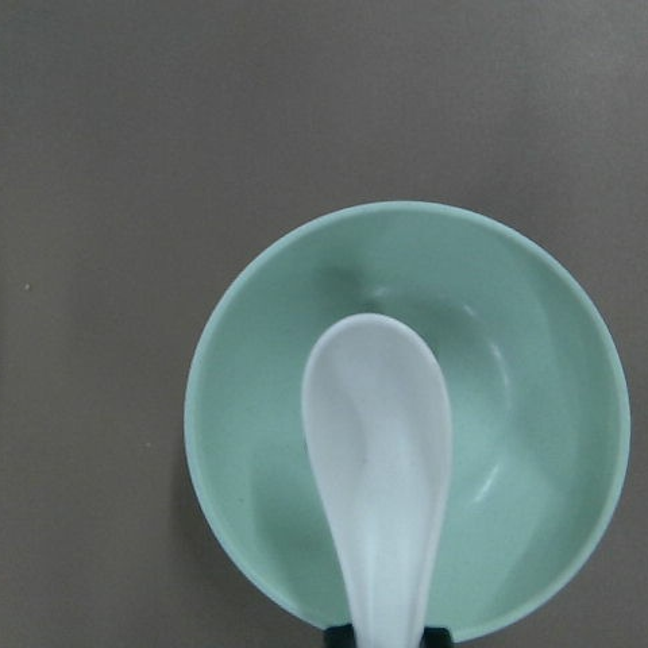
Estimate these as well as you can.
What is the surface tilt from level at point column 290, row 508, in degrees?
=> 53
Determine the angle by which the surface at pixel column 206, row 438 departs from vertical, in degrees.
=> 14
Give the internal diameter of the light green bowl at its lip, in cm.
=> 13
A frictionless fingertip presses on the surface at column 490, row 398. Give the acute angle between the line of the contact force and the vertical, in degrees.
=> 16
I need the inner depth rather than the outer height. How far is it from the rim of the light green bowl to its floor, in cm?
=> 5
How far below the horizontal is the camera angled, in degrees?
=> 82
